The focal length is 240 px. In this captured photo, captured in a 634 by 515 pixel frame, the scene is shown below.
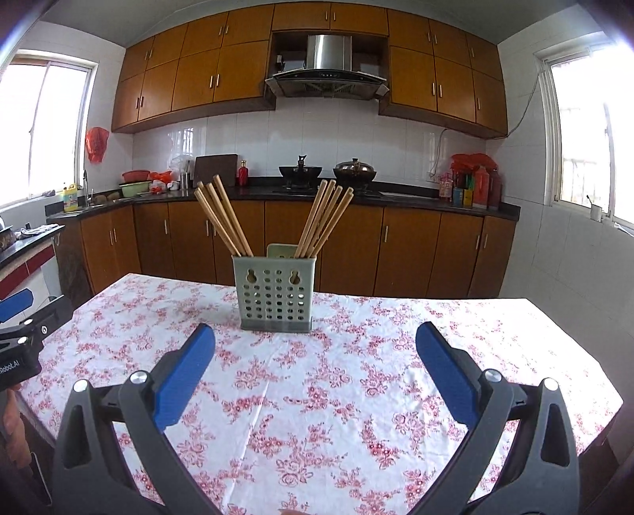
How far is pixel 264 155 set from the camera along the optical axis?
1.873 metres

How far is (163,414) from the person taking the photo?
0.189 ft

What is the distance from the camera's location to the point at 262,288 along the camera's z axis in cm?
37.5

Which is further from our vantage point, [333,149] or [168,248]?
[333,149]

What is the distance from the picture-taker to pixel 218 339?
1.205ft

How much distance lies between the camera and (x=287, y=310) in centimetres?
39.5

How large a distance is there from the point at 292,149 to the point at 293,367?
6.094 ft

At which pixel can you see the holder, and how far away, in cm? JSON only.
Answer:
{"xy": [274, 293], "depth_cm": 37.9}

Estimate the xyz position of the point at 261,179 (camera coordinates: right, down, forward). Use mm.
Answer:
(-450, -656, 1918)

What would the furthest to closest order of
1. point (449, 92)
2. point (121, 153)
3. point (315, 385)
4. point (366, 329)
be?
1. point (121, 153)
2. point (449, 92)
3. point (366, 329)
4. point (315, 385)

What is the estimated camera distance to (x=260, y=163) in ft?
6.206

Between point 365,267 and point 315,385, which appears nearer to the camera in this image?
point 315,385

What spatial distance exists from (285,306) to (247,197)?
3.979 feet

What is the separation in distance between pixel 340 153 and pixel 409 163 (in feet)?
1.921

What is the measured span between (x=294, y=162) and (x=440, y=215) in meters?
1.197

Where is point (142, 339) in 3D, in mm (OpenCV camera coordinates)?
(-302, 141, 327)

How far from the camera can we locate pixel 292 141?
72.00 inches

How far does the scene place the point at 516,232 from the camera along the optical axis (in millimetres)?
1407
